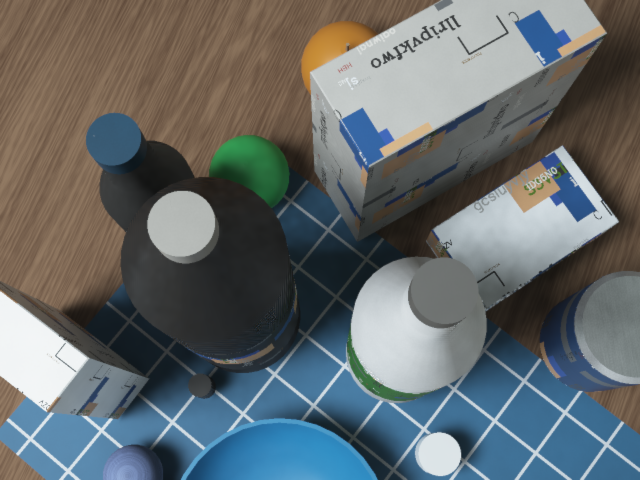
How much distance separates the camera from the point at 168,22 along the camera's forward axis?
2.515 feet

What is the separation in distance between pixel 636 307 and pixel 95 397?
1.162ft

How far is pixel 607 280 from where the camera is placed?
23.91 inches

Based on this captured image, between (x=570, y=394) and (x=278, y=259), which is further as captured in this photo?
(x=570, y=394)

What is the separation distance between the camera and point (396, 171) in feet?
1.885

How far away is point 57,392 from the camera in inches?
20.54

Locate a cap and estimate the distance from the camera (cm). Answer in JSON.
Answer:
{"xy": [201, 386], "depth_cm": 67.6}

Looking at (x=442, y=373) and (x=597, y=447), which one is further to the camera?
(x=597, y=447)

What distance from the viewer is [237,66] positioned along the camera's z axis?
29.84 inches

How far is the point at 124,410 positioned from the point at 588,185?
1.265 feet

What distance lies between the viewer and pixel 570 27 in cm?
54.3

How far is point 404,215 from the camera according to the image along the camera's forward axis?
0.731 meters

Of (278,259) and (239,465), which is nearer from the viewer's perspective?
(278,259)

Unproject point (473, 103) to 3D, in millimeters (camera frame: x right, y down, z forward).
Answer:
(88, -78, 534)

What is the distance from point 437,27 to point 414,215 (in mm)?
214

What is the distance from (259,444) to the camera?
673 mm

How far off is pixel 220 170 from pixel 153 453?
211 millimetres

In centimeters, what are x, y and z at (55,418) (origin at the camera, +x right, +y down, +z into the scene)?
(-19.9, 13.4, 69.9)
